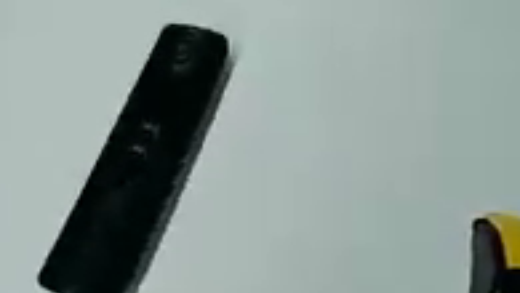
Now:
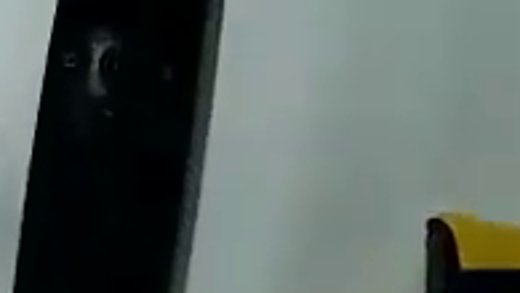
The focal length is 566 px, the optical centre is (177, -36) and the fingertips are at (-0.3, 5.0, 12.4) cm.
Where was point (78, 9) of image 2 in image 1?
[133, 110]
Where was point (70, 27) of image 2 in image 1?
[126, 117]
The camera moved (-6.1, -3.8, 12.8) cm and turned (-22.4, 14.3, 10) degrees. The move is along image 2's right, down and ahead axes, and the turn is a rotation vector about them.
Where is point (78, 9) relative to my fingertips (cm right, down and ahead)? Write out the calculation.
In image 1: (133, 110)
Lens distortion: small
With the camera's turn undone = (133, 110) rotated by (22.4, -14.3, -10) degrees = (-5, -95)
Parallax in y = -95 − 9 = -104 px
Pixels from centre = -95 − (-36) = -59 px
Depth = (focal length × move down − pixels from centre × move ahead) / parallax = (566 × (-3.8) − (-59) × 12.8) / (-104) = (-2150.8 − (-755.2)) / (-104) = -1395.6 / (-104) = 13.4 cm
Right of the camera = (x − centre x) × depth / focal length = (78 − 177) × 13.4 / 566 = -2.3 cm
Down from the camera = (y − centre y) × depth / focal length = (9 − (-36)) × 13.4 / 566 = 1.1 cm
From the fingertips = (right, down, depth) − fingertips = (-2.3, 1.1, 13.4) − (-0.3, 5.0, 12.4) = (-2.0, -3.9, 1.0) cm
Between the fingers? no
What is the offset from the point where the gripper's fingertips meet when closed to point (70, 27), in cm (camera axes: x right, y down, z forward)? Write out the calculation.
In image 1: (126, 117)
Lens distortion: small
With the camera's turn undone = (126, 117) rotated by (22.4, -14.3, -10) degrees = (-11, -87)
Parallax in y = -87 − 27 = -114 px
Pixels from centre = -87 − (-36) = -51 px
Depth = (focal length × move down − pixels from centre × move ahead) / parallax = (566 × (-3.8) − (-51) × 12.8) / (-114) = (-2150.8 − (-652.8)) / (-114) = -1498 / (-114) = 13.1 cm
Right of the camera = (x − centre x) × depth / focal length = (70 − 177) × 13.1 / 566 = -2.5 cm
Down from the camera = (y − centre y) × depth / focal length = (27 − (-36)) × 13.1 / 566 = 1.5 cm
From the fingertips = (right, down, depth) − fingertips = (-2.5, 1.5, 13.1) − (-0.3, 5.0, 12.4) = (-2.2, -3.5, 0.7) cm
Between the fingers? no
